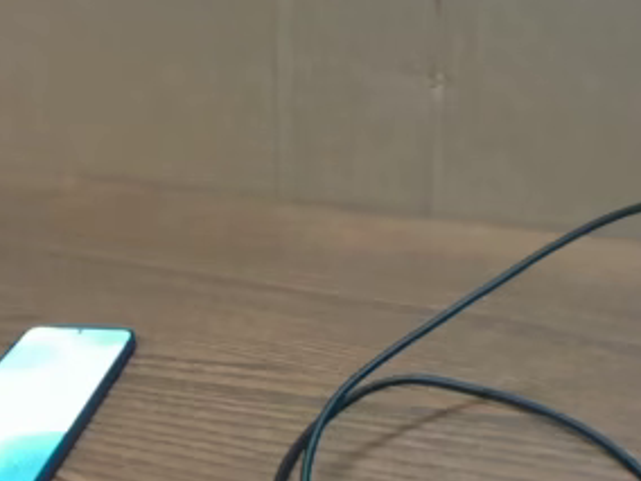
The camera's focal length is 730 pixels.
> camera to the surface at [34, 154] distance pls
A. 57.7 inches
B. 31.8 inches
C. 17.5 inches
B. 31.8 inches
> Tell me the distance between the camera and the surface at [258, 50].
A. 110.4 inches
B. 227.4 inches
C. 26.0 inches
D. 53.6 inches
C. 26.0 inches
> Find the depth of the surface at [371, 398].
A. 29.2 inches
B. 16.5 inches
B. 16.5 inches
